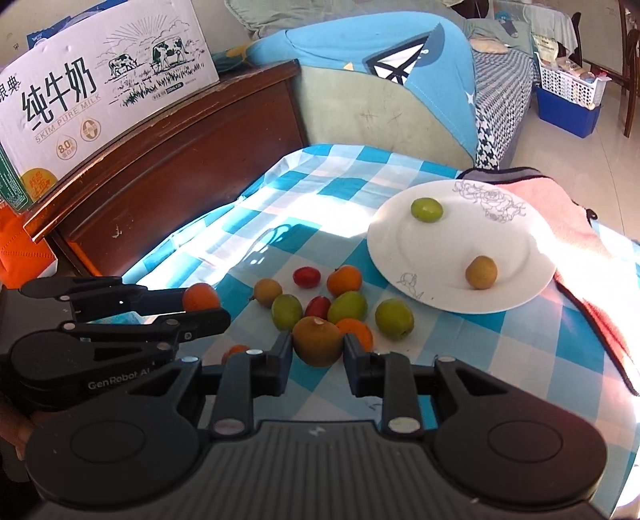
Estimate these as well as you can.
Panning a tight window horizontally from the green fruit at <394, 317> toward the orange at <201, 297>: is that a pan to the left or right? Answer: left
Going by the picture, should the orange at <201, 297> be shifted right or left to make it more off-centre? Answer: left
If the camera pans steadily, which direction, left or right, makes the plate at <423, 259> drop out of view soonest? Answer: left
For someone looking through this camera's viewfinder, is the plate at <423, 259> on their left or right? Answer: right
